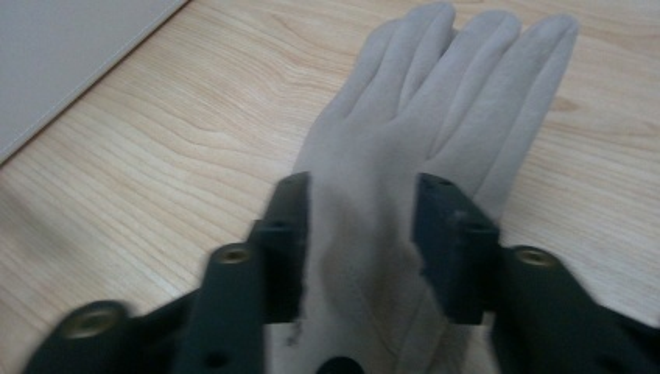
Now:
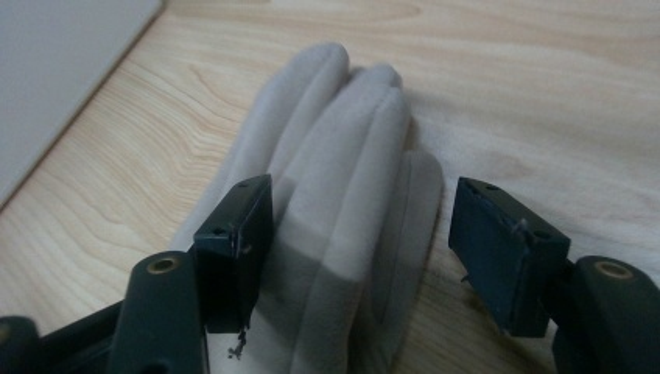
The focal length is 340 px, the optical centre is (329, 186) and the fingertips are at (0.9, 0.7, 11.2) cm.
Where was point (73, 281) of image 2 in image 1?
[168, 176]
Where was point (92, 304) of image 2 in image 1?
[196, 194]
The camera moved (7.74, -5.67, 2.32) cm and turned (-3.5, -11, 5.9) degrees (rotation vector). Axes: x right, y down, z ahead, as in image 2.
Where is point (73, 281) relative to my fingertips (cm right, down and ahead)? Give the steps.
Same point in image 1: (168, 176)
Lens distortion: small
With the camera's turn undone = (168, 176) rotated by (3.5, 11, -5.9) degrees = (241, 169)
Shift in x = 241 - 73 = 168 px
Pixels from centre = 241 - 329 = -88 px
Depth = (focal length * move right - pixels from centre * move ahead) / shift = (340 * 7.74 - (-88) * 2.32) / 168 = (2631.6 - (-204.16)) / 168 = 2835.76 / 168 = 16.9 cm
Right of the camera: about -12.9 cm
Down from the camera: about 4.7 cm
From the fingertips = (right, down, depth) - fingertips = (-12.9, 4.7, 16.9) - (0.9, 0.7, 11.2) = (-13.8, 4.0, 5.7) cm
Between the fingers? no
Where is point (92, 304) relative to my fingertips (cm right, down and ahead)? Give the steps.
Same point in image 1: (196, 194)
Lens distortion: small
With the camera's turn undone = (196, 194) rotated by (3.5, 11, -5.9) degrees = (267, 183)
Shift in x = 267 - 92 = 175 px
Pixels from centre = 267 - 329 = -62 px
Depth = (focal length * move right - pixels from centre * move ahead) / shift = (340 * 7.74 - (-62) * 2.32) / 175 = (2631.6 - (-143.84)) / 175 = 2775.44 / 175 = 15.9 cm
Right of the camera = (x - centre x) * depth / focal length = (92 - 329) * 15.9 / 340 = -11.1 cm
Down from the camera = (y - centre y) * depth / focal length = (304 - 186) * 15.9 / 340 = 5.5 cm
From the fingertips = (right, down, depth) - fingertips = (-11.1, 5.5, 15.9) - (0.9, 0.7, 11.2) = (-12.0, 4.8, 4.7) cm
Between the fingers? no
